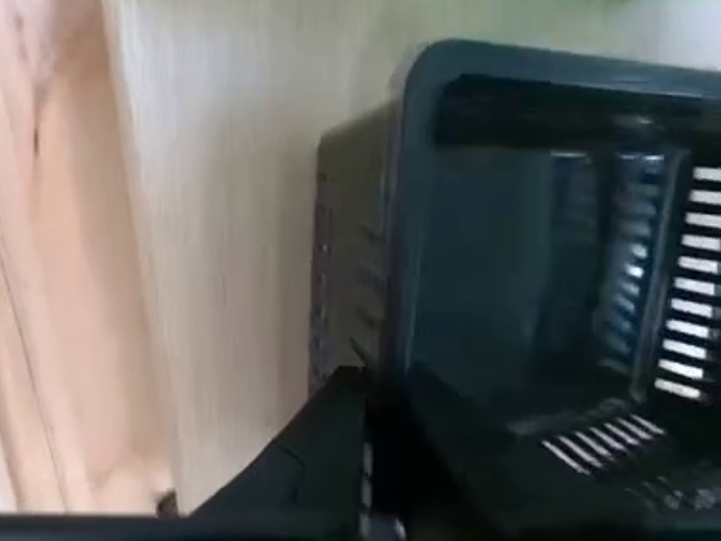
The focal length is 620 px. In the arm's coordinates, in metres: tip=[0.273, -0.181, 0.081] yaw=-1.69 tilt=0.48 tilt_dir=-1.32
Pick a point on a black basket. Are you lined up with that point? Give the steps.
Black basket: at (604, 219)
Going straight down, the gripper lands at: (209, 290)
Offset right in the image ≈ 0.123 m
Offset up in the image ≈ 0.022 m
Image right, in the arm's axes = (cos(yaw), sin(yaw)) = (cos(-1.69), sin(-1.69)) = (-0.119, -0.993)
Image up, in the arm's axes = (-sin(yaw), cos(yaw)) = (0.993, -0.119)
Move = offset right · image right + offset up · image up = 0.123 · (-0.119, -0.993) + 0.022 · (0.993, -0.119) = (0.007, -0.125) m
New position = tip + move = (0.273, -0.181) + (0.007, -0.125) = (0.280, -0.306) m
Length of the move = √(0.007² + (-0.125)²) = 0.125 m
Lined up (within 0.02 m)? 0.125 ≥ 0.02, so no
